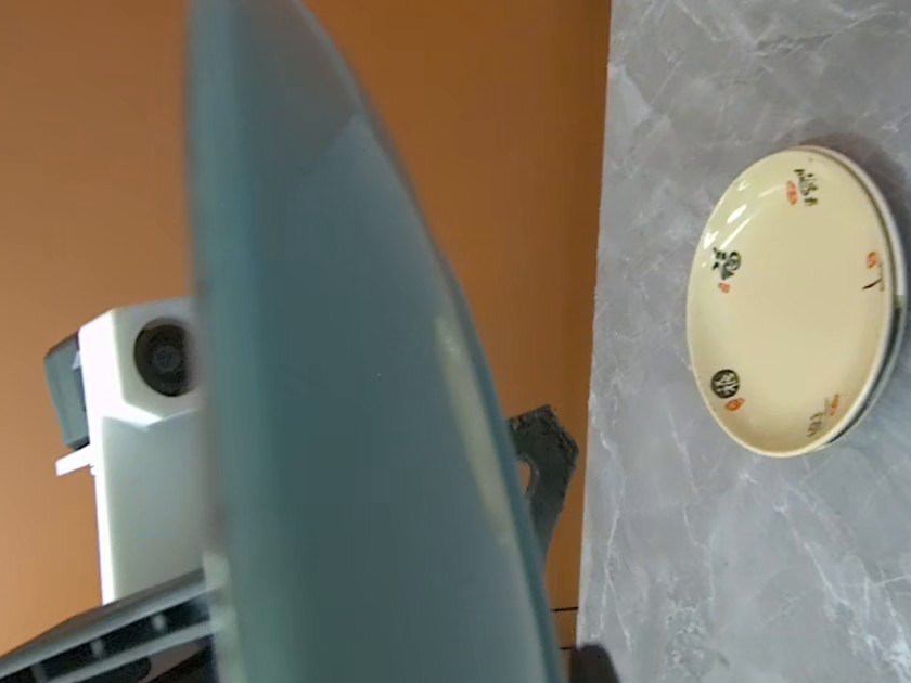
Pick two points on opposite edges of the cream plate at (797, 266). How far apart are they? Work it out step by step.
Actual span ≈ 15.0 cm
Edges: (794, 149), (794, 454)
Span in pixels = 454 - 149 = 305 px
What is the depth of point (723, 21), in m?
0.49
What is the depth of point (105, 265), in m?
0.57
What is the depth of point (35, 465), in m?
0.55
